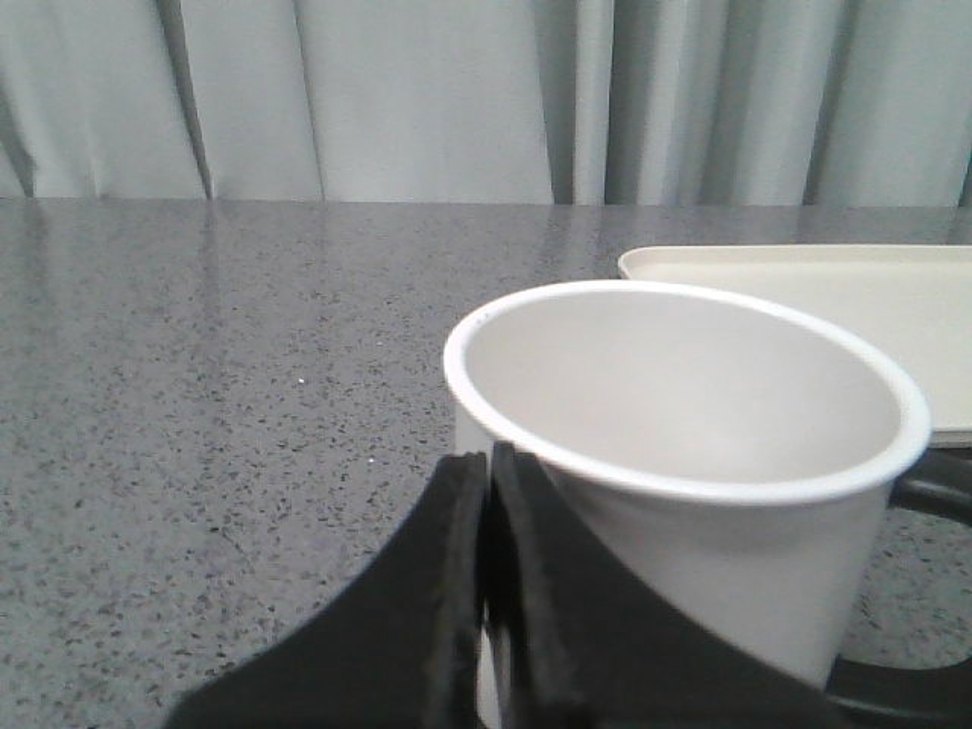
How far forward must the end effector still travel before its fingertips come level with the white mug seen at 726,436? Reply in plain English.
7.4 cm forward.

What's the lateral misalignment of the white mug seen at 726,436 relative to the jaws? Reply in plain English.
About 6.3 cm to the right.

